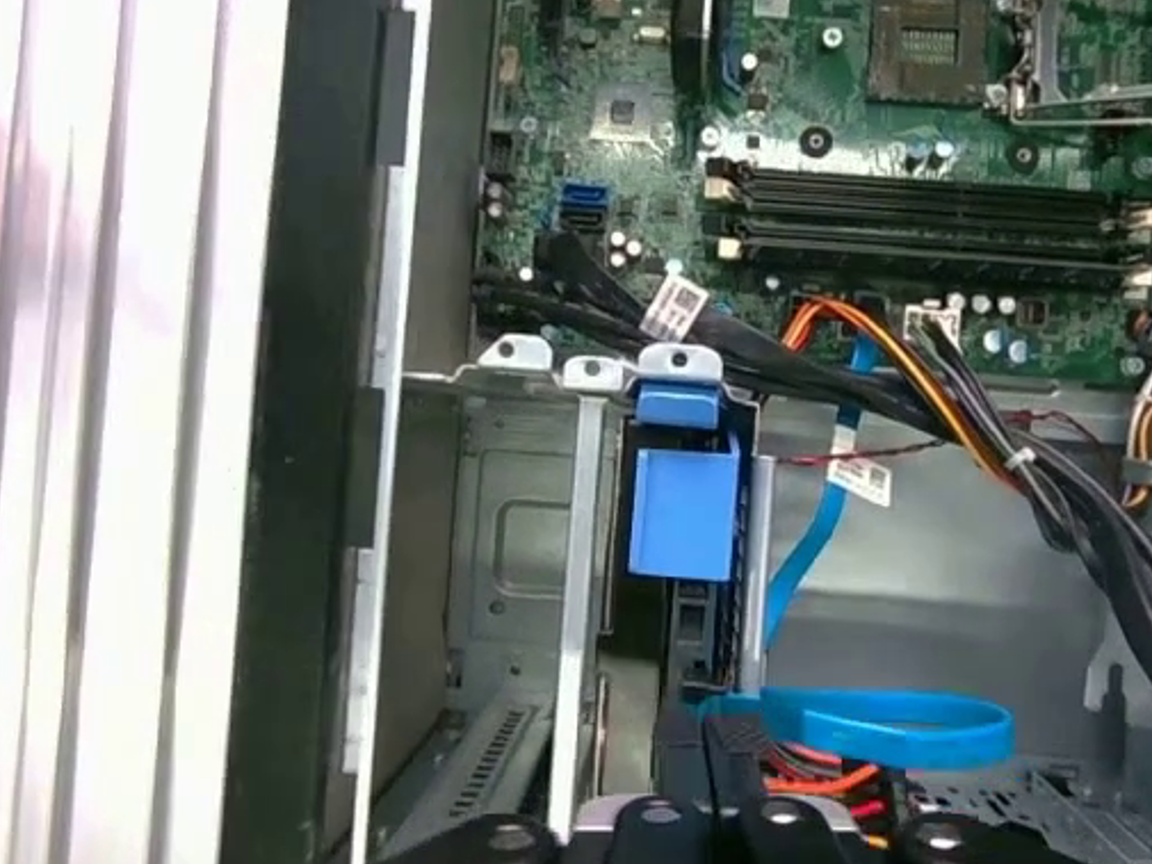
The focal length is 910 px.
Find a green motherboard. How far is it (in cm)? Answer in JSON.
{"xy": [861, 51], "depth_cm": 32.9}
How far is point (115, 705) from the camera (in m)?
0.348
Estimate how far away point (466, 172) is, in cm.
30.0
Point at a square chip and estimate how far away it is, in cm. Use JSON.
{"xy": [927, 51], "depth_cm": 32.7}
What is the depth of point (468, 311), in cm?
31.7
